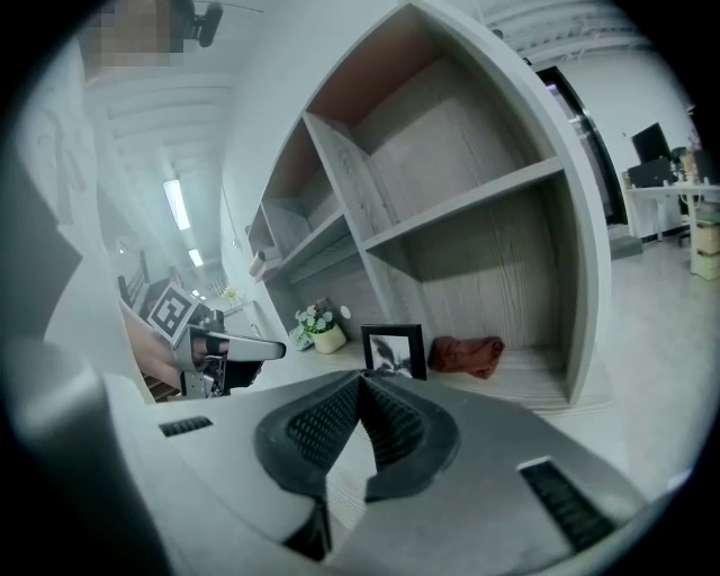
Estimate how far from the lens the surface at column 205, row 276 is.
375.8 cm.
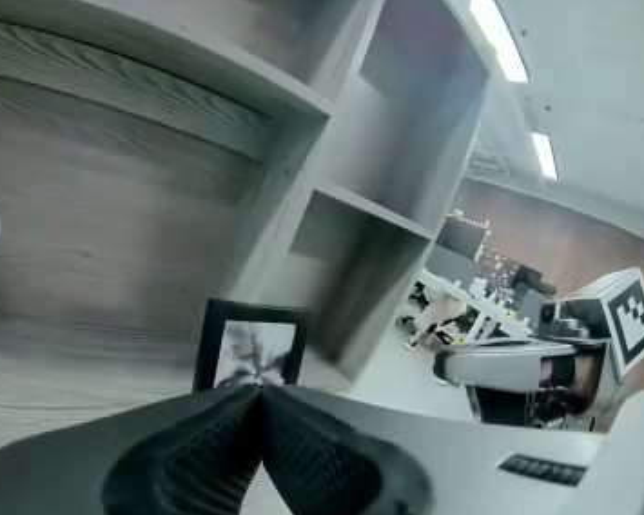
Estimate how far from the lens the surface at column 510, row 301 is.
224.6 cm.
